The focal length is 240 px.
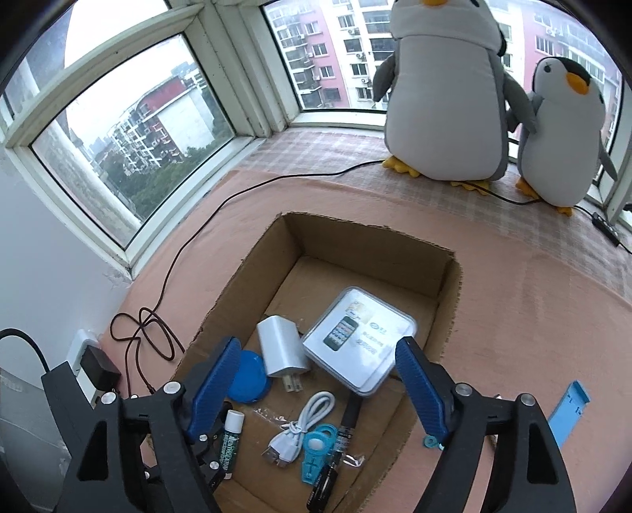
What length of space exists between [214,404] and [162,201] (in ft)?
1.542

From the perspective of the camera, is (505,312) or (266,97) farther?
(266,97)

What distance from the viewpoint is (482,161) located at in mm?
224

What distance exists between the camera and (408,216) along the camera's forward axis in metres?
0.267

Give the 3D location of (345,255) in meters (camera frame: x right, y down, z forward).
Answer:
(0.027, -0.018, 0.231)

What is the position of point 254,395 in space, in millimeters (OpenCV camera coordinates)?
(-54, 105, 188)

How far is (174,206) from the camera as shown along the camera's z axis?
1.305 feet

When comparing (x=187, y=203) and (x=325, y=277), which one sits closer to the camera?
(x=325, y=277)

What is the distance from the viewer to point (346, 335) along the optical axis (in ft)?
0.583

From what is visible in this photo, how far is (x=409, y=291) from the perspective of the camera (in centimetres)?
21.4

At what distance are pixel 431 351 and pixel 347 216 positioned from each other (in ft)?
0.628

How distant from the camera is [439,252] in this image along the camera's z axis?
0.536 ft

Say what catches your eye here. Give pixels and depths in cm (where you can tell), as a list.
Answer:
- white USB cable (300,430)
- blue round lid (249,377): 19.7 cm
- clear phone case box (360,339)
- white power adapter (281,351): 18.0 cm
- teal clip (318,446): 14.1 cm
- lip balm (231,436): 16.9 cm

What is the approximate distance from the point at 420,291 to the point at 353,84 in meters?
0.407

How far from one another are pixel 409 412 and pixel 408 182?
0.911 feet

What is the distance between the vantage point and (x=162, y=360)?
251 millimetres

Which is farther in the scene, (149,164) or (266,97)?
(266,97)

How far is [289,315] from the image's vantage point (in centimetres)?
23.3
